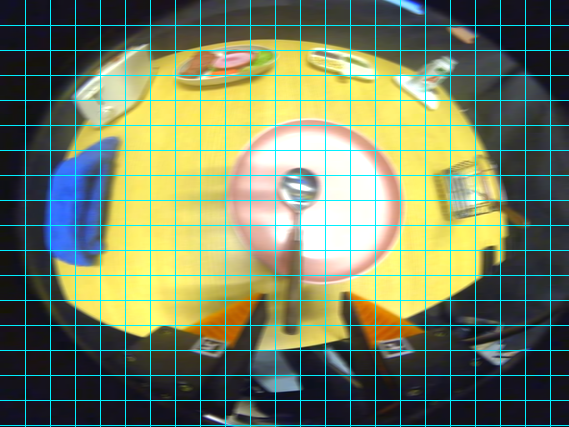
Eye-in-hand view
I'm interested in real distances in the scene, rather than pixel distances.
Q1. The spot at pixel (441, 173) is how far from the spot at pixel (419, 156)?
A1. 5.6 cm

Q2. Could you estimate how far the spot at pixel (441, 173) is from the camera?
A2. 26.4 cm

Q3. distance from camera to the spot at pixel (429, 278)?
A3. 22.1 cm

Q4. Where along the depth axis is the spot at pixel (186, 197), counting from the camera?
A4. 20.5 cm

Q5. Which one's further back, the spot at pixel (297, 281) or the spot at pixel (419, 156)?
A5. The spot at pixel (419, 156)

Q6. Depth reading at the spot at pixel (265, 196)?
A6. 20.9 cm

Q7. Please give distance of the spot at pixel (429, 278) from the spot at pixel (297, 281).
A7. 21.9 cm

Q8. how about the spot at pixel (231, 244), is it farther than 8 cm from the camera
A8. Yep

